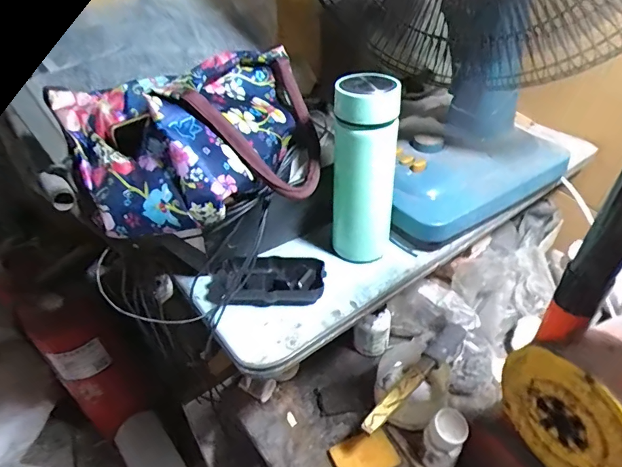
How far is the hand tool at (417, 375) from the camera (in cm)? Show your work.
Edge pixels: (361, 428), (463, 327)
Real size parallel to the image plane: about 17.3 cm
Apparent size = sqrt((463 - 361)^2 + (428 - 327)^2) = 144 px
Focal length: about 430 px
Distance from the camera = focal length * real size / apparent size = 430 * 17.3 / 144 = 51.7 cm
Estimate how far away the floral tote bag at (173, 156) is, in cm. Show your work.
Edge pixels: (72, 165), (311, 119)
Real size parallel to the image plane: about 23.7 cm
Apparent size = sqrt((311 - 72)^2 + (165 - 119)^2) = 243 px
Distance from the camera = focal length * real size / apparent size = 430 * 23.7 / 243 = 41.9 cm
